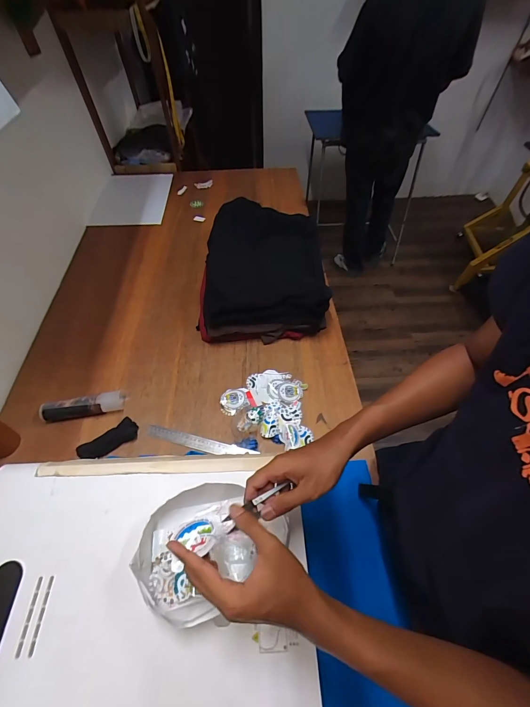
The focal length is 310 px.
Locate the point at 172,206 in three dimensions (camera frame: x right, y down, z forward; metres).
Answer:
(-0.377, -0.595, 1.239)

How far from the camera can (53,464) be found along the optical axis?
0.515 m

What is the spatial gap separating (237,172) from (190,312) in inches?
29.82

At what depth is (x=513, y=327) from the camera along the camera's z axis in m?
0.281

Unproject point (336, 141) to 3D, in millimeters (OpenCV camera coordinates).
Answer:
(390, -1151, 1657)

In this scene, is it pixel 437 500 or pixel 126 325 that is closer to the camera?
pixel 437 500

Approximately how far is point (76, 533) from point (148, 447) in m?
0.253

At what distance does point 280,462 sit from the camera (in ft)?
1.256

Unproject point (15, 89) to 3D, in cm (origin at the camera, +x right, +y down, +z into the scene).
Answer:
(-83.1, -88.2, 101.8)

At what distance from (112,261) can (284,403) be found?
783mm

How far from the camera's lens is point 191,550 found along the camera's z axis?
1.145 ft

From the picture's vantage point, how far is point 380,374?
1.738m

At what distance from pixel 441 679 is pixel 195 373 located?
691 millimetres

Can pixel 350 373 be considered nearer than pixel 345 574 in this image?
No

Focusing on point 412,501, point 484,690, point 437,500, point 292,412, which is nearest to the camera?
point 484,690

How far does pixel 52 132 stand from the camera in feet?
3.897

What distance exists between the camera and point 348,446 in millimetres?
386

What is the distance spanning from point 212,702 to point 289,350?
672 mm

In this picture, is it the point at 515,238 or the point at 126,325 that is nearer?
the point at 126,325

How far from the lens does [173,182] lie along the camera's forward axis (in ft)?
4.570

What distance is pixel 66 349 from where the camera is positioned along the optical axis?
2.769 feet

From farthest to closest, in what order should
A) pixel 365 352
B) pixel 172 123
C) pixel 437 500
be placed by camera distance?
pixel 365 352 > pixel 172 123 > pixel 437 500

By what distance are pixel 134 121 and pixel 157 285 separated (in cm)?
147.5
